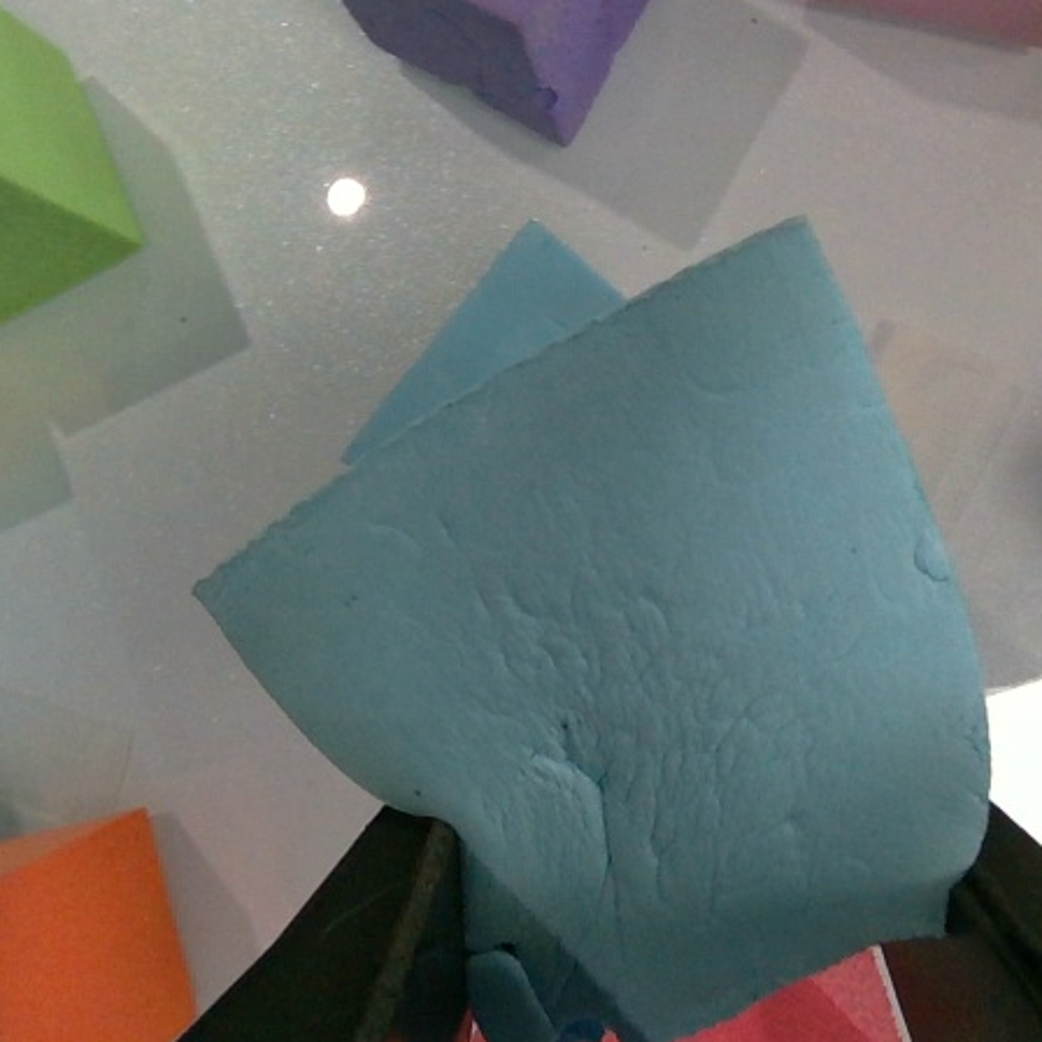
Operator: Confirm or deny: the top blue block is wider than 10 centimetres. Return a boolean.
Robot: false
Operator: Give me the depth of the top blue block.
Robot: approximately 7.8 centimetres
